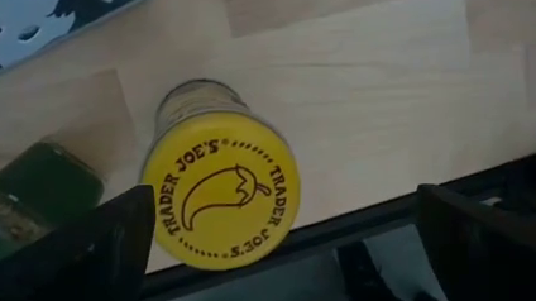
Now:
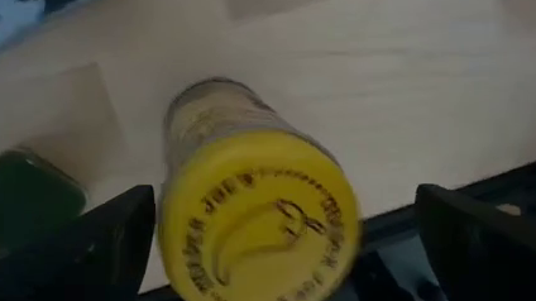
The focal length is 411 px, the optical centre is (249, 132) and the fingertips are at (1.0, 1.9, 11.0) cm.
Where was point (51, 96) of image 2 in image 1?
[76, 96]
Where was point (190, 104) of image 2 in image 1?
[178, 96]
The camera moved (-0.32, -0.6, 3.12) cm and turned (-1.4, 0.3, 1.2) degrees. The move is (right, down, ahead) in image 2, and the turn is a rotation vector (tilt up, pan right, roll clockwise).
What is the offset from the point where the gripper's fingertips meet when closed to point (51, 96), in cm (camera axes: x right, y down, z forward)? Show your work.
In image 1: (76, 96)
Lens distortion: small
With the camera's turn undone = (76, 96) rotated by (1.4, -0.3, -1.2) degrees = (72, 89)
Disparity in x = 72 - 51 = 21 px
Pixels from centre = 72 - 249 = -177 px
Depth = (focal length * move right - pixels from centre * move ahead) / disparity = (411 * (-0.32) - (-177) * 3.12) / 21 = (-131.52 - (-552.24)) / 21 = 420.72 / 21 = 20.0 cm
Right of the camera = (x - centre x) * depth / focal length = (51 - 249) * 20.0 / 411 = -9.6 cm
Down from the camera = (y - centre y) * depth / focal length = (96 - 132) * 20.0 / 411 = -1.8 cm
Offset = (right, down, depth) - fingertips = (-9.6, -1.8, 20.0) - (1.0, 1.9, 11.0) = (-10.6, -3.7, 9.0) cm
Between the fingers? no
